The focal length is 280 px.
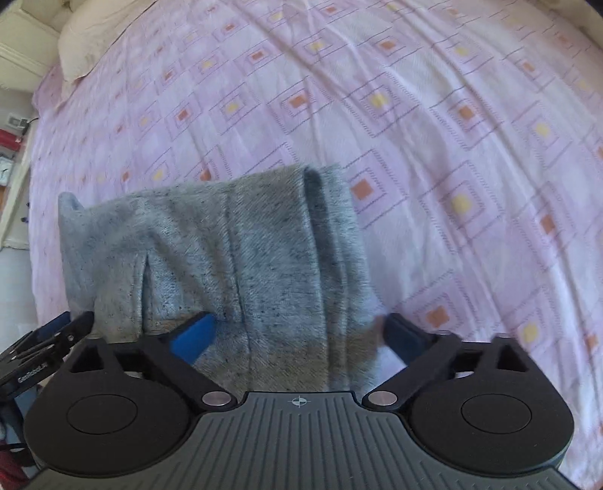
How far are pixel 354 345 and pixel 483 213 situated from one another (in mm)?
96

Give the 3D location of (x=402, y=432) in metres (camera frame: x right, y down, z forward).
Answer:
(0.020, 0.035, 0.043)

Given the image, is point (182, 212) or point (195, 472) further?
point (182, 212)

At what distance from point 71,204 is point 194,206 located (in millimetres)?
155

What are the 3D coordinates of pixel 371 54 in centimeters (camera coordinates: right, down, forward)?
(5.2, -14.4, 16.6)

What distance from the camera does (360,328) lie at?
0.407 ft

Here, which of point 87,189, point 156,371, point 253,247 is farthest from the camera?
point 87,189

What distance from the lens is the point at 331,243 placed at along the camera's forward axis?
0.122m

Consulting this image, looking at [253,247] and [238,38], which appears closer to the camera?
[253,247]

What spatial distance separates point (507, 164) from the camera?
12.2 centimetres

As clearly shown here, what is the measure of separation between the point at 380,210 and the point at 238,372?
0.112m

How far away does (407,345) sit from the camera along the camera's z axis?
0.100 metres

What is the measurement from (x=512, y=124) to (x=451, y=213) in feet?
0.253

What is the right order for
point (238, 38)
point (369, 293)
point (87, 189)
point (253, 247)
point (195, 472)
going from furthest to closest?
point (87, 189) → point (238, 38) → point (369, 293) → point (253, 247) → point (195, 472)

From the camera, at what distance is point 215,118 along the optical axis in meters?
0.207

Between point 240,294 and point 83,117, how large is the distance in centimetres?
48.6

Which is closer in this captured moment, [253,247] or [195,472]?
[195,472]

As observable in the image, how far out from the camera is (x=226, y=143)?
0.196m

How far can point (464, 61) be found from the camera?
0.138 metres

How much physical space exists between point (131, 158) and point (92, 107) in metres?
0.241

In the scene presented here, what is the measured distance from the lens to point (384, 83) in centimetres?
15.8

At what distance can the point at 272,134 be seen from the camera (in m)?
0.182

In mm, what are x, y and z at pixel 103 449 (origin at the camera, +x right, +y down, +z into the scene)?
(-36, 37, 32)
